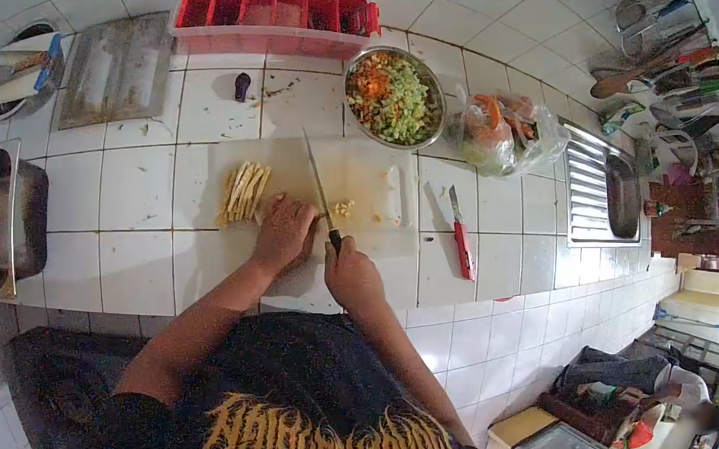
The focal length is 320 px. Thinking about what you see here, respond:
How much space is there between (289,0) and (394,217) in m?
0.47

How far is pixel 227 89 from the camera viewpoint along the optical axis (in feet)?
1.68

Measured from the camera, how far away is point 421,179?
633mm

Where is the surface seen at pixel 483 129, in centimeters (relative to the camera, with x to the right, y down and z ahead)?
(24.8, -18.7, 57.3)

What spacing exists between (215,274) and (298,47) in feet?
1.53

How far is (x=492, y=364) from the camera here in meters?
1.83

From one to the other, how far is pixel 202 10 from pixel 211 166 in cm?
30.1

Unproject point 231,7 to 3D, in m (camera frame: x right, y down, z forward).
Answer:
(-0.215, -0.402, 0.440)

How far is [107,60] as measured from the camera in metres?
0.41

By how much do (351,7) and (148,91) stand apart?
41.4 centimetres

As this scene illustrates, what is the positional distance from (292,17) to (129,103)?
13.42 inches

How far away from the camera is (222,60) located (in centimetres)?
51.1

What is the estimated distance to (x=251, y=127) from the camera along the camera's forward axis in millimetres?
527

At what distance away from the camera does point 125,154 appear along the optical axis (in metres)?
0.45

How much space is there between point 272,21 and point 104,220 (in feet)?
1.57

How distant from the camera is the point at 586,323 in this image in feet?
7.44

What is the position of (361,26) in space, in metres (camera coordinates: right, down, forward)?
(0.016, -0.379, 0.521)

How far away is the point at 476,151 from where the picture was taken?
2.000 feet
